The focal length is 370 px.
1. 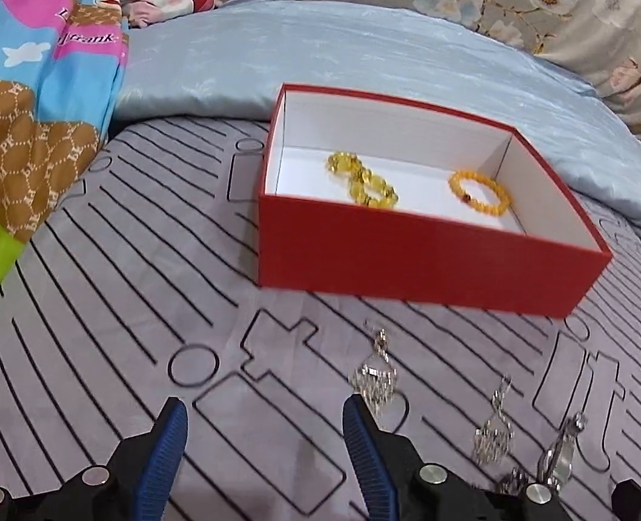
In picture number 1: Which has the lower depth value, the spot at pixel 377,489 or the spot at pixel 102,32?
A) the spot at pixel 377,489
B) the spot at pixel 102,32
A)
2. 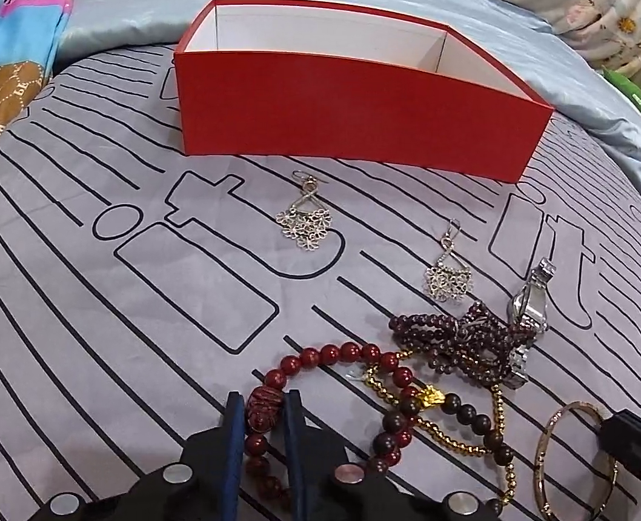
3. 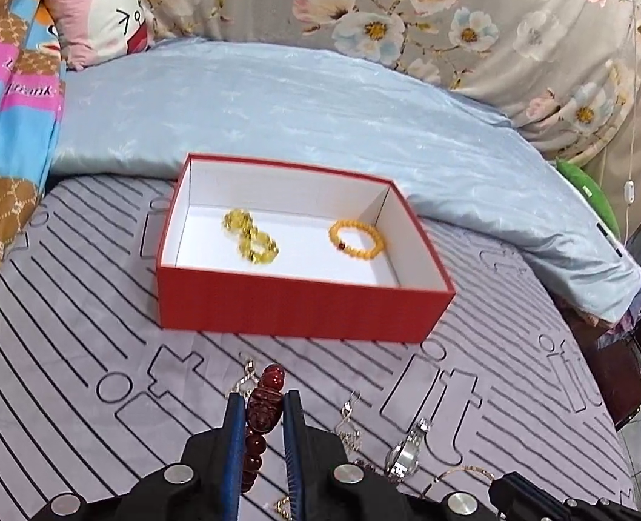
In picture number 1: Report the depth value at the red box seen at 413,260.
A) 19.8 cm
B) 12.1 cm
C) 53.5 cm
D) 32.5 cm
A)
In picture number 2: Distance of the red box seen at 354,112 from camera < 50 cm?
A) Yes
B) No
A)
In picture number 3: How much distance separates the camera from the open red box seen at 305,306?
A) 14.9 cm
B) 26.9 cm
B)
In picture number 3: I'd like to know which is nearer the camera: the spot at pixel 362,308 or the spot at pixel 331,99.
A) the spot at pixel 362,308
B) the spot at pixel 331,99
A)
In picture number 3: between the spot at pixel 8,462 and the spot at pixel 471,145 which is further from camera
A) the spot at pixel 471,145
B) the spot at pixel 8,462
A)
